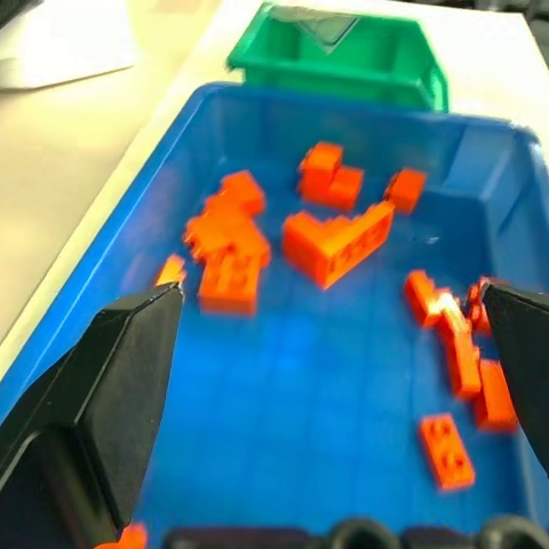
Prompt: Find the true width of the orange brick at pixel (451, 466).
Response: Roughly 1.7 centimeters

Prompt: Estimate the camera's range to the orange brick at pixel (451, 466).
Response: Roughly 19.5 centimeters

